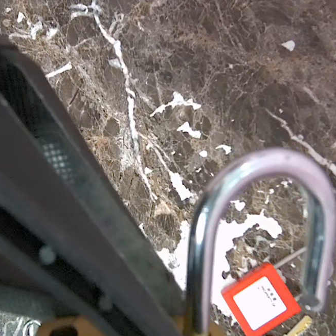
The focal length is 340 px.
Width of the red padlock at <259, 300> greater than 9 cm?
no

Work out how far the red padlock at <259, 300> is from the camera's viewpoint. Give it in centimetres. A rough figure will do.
about 26 cm

